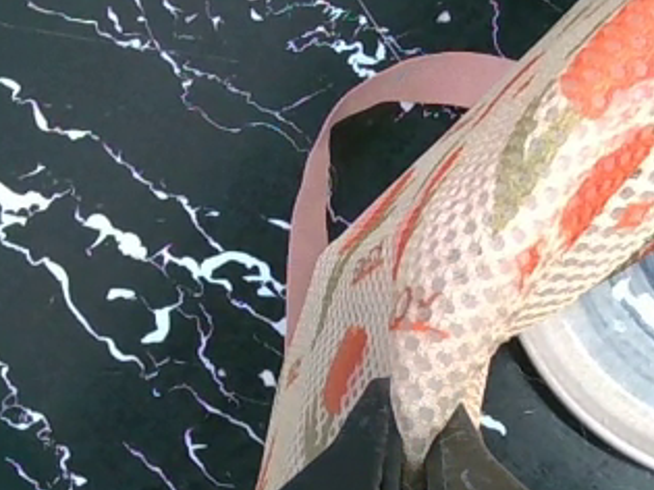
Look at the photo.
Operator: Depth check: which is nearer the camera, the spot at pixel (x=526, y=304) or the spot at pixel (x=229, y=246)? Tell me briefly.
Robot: Pretty sure it's the spot at pixel (x=526, y=304).
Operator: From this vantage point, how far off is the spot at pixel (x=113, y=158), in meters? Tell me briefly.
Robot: It's 0.339 m away.
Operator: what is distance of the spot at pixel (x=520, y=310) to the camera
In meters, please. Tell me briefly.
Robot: Maybe 0.113 m.
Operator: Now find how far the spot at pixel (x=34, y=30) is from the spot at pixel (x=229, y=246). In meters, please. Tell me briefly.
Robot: It's about 0.125 m.
